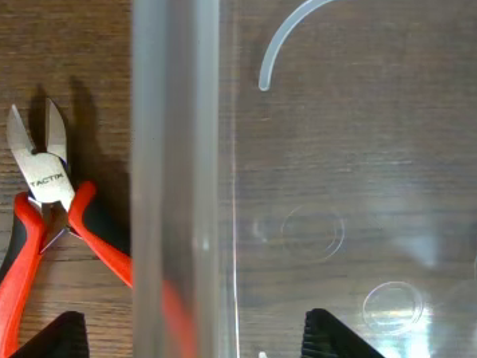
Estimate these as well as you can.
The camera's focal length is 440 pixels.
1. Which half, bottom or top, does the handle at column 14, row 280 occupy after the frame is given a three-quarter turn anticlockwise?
top
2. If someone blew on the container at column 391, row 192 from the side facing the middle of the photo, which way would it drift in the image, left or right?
right
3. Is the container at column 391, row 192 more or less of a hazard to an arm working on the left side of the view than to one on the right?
less
